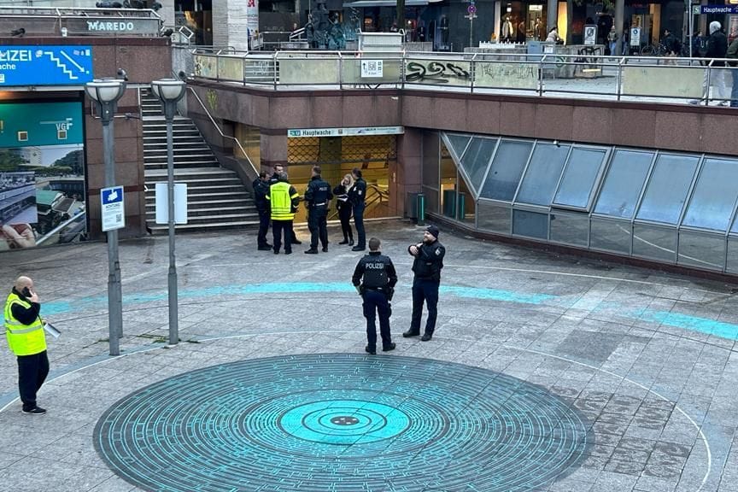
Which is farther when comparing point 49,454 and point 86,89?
point 86,89

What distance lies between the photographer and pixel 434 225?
25.8 meters

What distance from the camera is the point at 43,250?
75.1 ft

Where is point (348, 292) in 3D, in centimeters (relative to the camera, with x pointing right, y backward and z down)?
(-37, -1917, 86)

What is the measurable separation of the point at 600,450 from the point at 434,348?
4.29 meters

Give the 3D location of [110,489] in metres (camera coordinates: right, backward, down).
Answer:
(-2.67, -10.67, 2.52)

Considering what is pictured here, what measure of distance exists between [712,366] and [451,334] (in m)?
3.97

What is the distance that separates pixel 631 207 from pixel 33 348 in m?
13.2

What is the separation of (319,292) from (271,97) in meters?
7.17

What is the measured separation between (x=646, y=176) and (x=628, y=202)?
2.12 ft

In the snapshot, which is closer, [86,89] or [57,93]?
[86,89]

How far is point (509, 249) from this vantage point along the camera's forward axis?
76.3 feet

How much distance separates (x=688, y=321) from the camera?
684 inches

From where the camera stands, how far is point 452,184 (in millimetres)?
25859

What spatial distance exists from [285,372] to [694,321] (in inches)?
284

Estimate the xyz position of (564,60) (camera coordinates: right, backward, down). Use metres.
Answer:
(4.45, -23.58, -4.23)

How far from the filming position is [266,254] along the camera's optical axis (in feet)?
73.8

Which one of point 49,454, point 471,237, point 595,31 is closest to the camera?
point 49,454

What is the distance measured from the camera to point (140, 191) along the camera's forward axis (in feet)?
79.4

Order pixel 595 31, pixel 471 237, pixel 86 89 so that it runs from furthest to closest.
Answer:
pixel 595 31 → pixel 471 237 → pixel 86 89

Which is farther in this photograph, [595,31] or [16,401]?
[595,31]

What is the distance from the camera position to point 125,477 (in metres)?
11.0

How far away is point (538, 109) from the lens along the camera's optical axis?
910 inches
